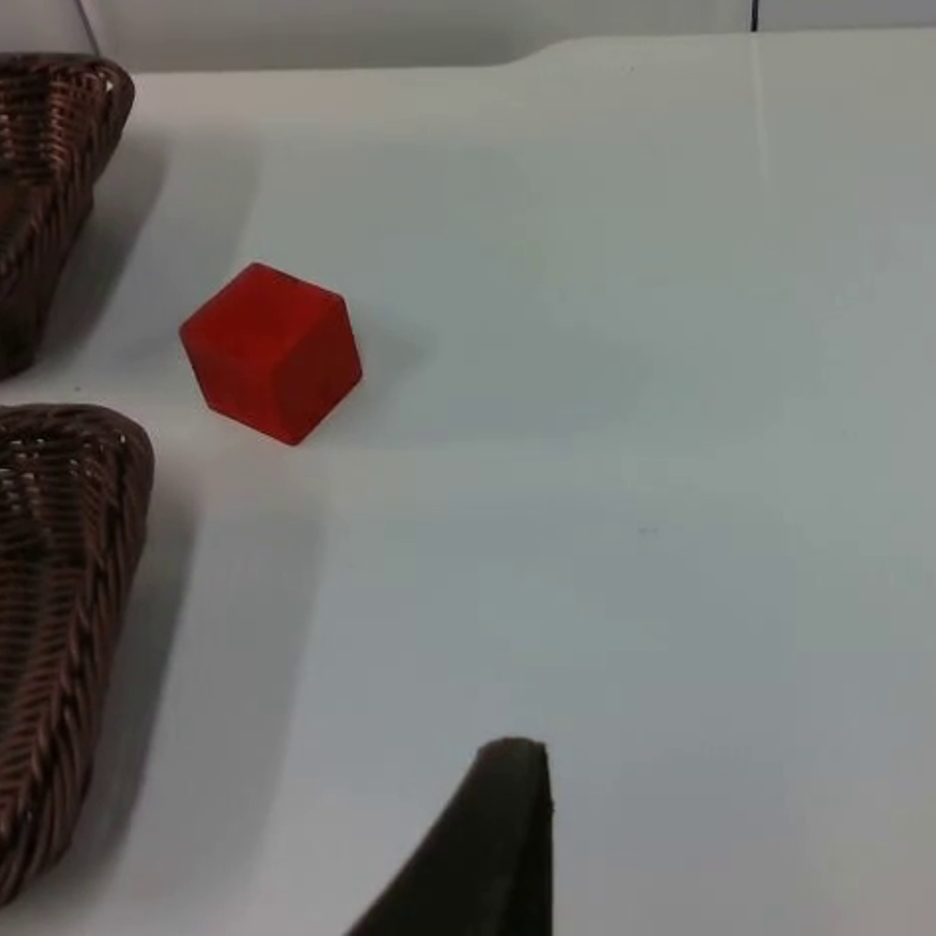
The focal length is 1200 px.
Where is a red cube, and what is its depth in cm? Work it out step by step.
Location: (272, 351)
Endpoints: (215, 410), (334, 291)
Span in pixels = √((334 − 215)² + (410 − 291)²) = 168 px
True span ≈ 7.6 cm
Depth = focal length × true span / span in pixels = 1200 × 7.6 / 168 = 54.3 cm
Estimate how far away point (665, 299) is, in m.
0.577
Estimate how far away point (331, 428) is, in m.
0.529
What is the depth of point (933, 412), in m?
0.524
